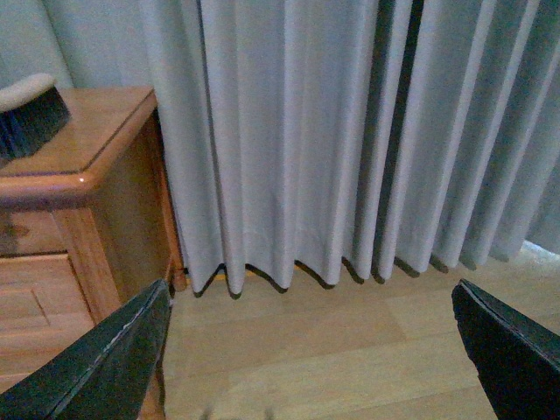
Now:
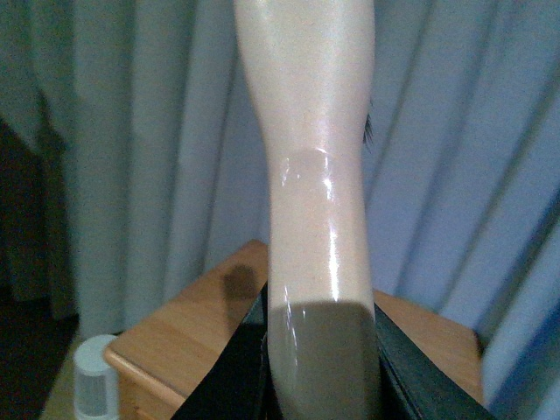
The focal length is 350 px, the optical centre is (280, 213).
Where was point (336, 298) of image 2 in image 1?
moved
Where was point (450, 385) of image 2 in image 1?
on the gripper
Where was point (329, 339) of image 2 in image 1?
moved
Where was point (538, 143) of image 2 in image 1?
out of view
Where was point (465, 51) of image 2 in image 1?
out of view
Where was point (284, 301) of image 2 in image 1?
moved
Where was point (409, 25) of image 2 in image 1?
out of view
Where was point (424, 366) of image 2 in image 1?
on the gripper
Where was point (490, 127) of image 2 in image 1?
out of view
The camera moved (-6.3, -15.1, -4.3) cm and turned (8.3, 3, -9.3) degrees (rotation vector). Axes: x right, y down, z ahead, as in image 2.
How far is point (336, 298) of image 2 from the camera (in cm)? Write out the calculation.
In image 1: it moved, so can't triangulate
Depth by eye ≈ 7.0 cm
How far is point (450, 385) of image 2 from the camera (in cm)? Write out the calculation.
In image 1: it moves with the camera, so can't triangulate
Depth by eye ≈ 6.4 cm
